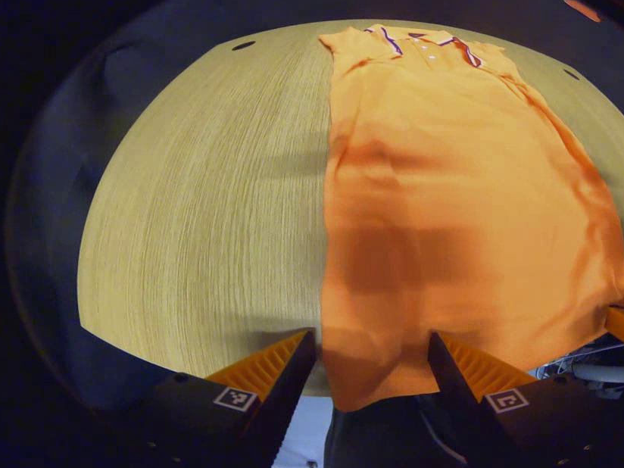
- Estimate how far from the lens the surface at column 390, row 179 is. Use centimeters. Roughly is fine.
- The depth is 17 centimeters.
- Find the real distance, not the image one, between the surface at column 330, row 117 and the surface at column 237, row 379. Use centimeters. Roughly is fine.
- My estimate is 24 centimeters.
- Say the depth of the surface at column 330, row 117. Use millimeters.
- That's 208 millimeters.
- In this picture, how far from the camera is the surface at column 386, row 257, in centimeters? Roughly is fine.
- 15 centimeters, roughly.
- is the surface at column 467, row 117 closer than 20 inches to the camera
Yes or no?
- Yes.
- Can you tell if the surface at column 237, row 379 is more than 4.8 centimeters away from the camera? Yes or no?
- Yes.
